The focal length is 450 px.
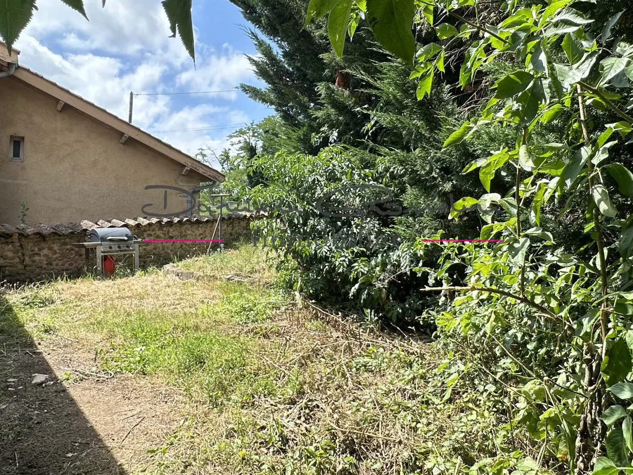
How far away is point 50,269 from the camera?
7.82m

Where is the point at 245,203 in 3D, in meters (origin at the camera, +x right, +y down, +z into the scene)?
(-0.92, -0.46, 5.83)

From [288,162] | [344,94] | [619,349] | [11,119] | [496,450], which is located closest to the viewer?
[619,349]

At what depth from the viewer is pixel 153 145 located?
1073cm

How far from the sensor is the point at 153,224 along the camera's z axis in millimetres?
9214

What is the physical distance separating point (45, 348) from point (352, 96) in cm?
511

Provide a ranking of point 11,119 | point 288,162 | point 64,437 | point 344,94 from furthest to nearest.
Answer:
1. point 11,119
2. point 344,94
3. point 288,162
4. point 64,437

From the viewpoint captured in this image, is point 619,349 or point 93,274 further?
point 93,274

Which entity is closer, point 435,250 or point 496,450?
point 496,450

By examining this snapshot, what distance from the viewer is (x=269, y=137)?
8765 mm

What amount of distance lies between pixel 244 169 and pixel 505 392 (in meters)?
4.36

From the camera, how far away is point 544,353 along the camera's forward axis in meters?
2.24

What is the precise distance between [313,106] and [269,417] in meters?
6.02

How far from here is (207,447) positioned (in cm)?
288

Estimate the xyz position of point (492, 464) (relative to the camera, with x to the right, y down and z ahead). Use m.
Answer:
(0.67, 0.85, 1.76)

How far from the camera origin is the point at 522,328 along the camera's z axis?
2.25 meters

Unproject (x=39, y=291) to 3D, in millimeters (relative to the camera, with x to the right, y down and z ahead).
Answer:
(-4063, 777, 6726)

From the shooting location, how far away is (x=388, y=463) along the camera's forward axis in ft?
7.91

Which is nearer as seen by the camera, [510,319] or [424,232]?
[510,319]

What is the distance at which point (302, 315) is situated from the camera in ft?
16.5

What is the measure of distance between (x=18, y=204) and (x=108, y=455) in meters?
8.58

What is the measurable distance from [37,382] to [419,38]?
4948 millimetres

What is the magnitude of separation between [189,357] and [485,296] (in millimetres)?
2889
